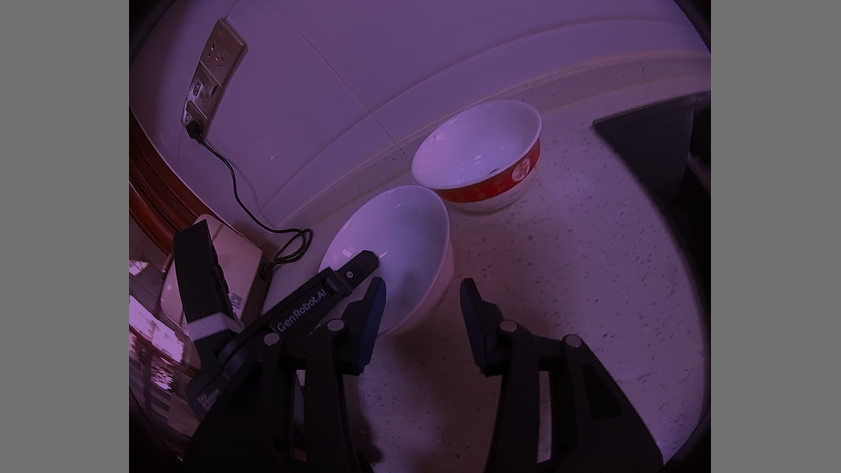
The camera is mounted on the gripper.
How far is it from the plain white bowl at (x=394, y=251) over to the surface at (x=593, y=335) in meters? roughly 0.148 m
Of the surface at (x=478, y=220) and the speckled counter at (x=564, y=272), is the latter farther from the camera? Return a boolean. false
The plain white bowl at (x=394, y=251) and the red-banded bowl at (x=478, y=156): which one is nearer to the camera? That's the plain white bowl.
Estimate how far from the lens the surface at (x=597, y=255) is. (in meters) It's 0.113 m away.
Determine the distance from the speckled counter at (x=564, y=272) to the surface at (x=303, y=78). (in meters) Looks like 0.342 m.
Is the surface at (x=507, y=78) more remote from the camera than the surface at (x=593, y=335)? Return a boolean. true
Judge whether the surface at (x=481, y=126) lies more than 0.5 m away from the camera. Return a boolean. false
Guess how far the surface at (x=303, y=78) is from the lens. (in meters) Roughly 0.208 m.
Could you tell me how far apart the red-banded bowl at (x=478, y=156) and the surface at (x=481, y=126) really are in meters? roughly 0.029 m
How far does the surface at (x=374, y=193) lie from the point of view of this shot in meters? It's roughly 0.328 m from the lens.
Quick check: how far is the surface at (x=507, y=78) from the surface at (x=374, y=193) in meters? Roughly 0.244 m.
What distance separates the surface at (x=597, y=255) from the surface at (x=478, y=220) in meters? Just about 0.105 m.
